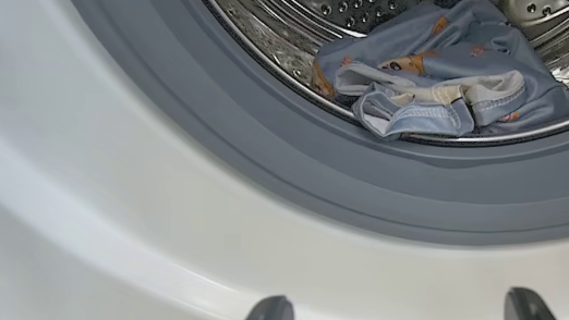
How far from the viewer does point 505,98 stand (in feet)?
1.104

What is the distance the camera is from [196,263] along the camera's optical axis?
0.289 meters

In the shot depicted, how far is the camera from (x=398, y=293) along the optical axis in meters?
0.287

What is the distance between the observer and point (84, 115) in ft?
0.801

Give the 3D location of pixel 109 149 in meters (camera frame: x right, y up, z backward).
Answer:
(-0.074, 0.004, -0.253)

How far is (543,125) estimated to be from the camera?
301mm

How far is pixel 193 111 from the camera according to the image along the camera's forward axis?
239 millimetres

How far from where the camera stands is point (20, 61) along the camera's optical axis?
23.2cm

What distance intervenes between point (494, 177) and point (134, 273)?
186 millimetres

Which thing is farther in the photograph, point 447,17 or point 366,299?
point 447,17

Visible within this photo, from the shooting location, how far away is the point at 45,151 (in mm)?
257

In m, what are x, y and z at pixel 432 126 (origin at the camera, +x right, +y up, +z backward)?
(0.079, 0.019, -0.285)

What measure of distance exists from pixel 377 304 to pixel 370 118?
10.5 cm

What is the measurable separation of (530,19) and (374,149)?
373 millimetres

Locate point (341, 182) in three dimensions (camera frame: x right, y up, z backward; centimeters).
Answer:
(2.6, -1.0, -25.4)

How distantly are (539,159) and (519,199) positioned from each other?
42 mm

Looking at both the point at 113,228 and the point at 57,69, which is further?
the point at 113,228

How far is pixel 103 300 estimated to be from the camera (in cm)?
28.8

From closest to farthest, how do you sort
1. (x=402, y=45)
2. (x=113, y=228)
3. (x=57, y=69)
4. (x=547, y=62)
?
(x=57, y=69)
(x=113, y=228)
(x=402, y=45)
(x=547, y=62)

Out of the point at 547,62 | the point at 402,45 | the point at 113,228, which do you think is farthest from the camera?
the point at 547,62

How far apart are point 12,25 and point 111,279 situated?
0.120 metres

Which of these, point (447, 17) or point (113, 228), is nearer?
point (113, 228)

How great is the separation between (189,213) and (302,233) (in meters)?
0.054
